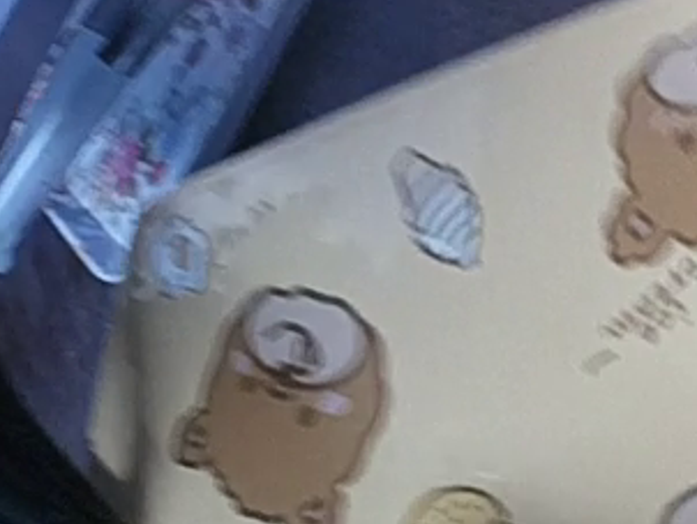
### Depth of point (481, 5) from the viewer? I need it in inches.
8.3 in.

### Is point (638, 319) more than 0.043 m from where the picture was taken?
Yes.

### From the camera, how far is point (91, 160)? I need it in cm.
35.9 cm.

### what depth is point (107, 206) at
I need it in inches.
12.9 in.

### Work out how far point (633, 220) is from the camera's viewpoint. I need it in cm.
10.3 cm.

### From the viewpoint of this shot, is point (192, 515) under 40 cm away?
Yes.

